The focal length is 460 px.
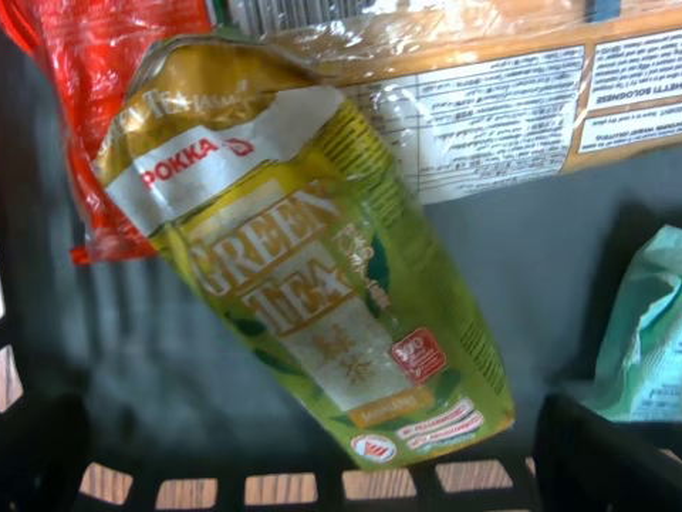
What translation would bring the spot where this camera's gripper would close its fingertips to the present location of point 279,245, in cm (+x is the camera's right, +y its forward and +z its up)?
(-0.6, 1.9, 3.7)

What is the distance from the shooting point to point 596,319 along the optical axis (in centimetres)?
19.8

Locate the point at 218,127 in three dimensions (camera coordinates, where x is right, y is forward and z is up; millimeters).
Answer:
(-29, 106, 30)

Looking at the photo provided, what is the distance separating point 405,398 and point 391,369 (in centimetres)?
1.2

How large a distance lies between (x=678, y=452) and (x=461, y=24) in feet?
0.592

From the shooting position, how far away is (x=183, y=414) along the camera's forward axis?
0.578ft

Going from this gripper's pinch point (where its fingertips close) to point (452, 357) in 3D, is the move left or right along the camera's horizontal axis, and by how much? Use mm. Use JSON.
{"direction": "right", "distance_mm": 40}

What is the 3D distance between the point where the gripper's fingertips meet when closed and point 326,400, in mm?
40

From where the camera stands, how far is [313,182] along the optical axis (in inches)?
4.37

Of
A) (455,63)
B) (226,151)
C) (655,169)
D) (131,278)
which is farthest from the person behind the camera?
(655,169)

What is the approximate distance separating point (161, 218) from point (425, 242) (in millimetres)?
68

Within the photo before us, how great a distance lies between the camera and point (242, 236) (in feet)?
0.369

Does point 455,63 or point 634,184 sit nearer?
point 455,63

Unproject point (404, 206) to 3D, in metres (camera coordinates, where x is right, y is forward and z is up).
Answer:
(0.016, 0.121, 0.013)

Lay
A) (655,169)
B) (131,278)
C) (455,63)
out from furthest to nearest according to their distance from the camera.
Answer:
1. (655,169)
2. (131,278)
3. (455,63)

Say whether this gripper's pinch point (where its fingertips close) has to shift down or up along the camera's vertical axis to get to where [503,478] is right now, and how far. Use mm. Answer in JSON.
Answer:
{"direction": "down", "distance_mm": 50}

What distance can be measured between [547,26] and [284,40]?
73 mm

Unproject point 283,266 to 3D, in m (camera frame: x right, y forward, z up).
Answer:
(-0.015, 0.115, -0.003)

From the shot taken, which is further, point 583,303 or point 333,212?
point 583,303

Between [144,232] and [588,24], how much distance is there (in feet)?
0.443

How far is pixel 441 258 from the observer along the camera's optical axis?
12.8 cm

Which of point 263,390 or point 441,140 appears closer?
point 441,140

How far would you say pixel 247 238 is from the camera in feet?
0.370

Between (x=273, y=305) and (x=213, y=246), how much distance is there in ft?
0.070

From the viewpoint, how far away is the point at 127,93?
4.59 inches

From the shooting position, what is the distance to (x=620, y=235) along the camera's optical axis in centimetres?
19.1

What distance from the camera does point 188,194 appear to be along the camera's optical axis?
0.359 ft
